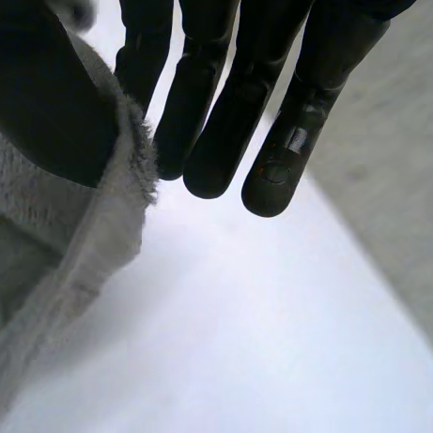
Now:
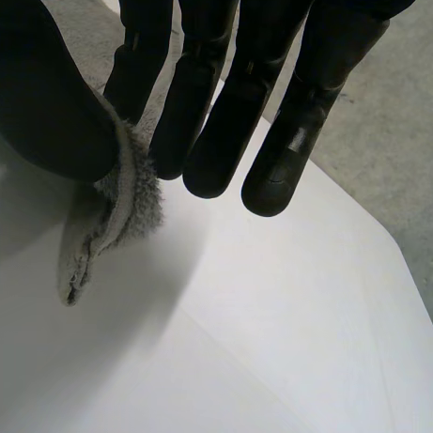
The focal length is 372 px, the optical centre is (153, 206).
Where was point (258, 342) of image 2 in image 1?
out of view
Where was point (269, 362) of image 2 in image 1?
out of view
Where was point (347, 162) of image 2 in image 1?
out of view
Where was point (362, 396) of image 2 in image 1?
out of view
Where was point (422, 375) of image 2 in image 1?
out of view
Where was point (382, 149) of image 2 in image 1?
out of view
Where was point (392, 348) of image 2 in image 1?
out of view
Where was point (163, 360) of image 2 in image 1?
out of view
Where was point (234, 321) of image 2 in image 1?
out of view
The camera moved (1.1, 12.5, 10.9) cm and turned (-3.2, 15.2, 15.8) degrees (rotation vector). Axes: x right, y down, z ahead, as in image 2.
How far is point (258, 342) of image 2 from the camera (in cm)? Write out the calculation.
In image 1: out of view, so can't triangulate
Depth by eye ≈ 19.7 cm
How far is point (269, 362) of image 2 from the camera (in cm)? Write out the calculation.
In image 1: out of view, so can't triangulate
Depth by eye ≈ 19.1 cm
